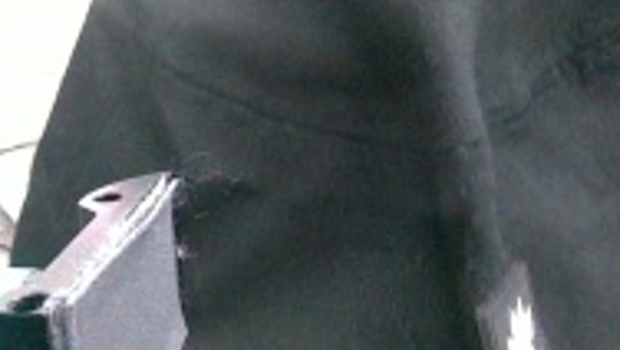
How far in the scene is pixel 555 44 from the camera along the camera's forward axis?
182mm

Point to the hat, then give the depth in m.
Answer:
(390, 123), 0.160 m

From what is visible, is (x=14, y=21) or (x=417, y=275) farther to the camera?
(x=14, y=21)

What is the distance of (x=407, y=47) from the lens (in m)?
0.154

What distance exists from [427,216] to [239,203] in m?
0.046

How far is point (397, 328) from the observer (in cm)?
15.1

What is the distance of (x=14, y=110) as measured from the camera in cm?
206.0

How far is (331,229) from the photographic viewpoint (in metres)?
0.164

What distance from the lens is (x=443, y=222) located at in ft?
0.501

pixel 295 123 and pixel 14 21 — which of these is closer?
pixel 295 123

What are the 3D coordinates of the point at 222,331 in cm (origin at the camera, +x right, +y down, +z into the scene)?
(-2.0, 3.6, 16.5)

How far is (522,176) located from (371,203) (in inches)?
1.56

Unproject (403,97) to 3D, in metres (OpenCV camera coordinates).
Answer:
(0.021, -0.017, 0.157)

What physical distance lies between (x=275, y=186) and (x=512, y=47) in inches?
2.66

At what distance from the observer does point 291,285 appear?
164mm

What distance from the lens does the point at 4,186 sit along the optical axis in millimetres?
1710

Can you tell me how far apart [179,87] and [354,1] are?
4.9cm

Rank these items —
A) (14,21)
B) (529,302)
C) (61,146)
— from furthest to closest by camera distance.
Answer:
(14,21) > (61,146) > (529,302)
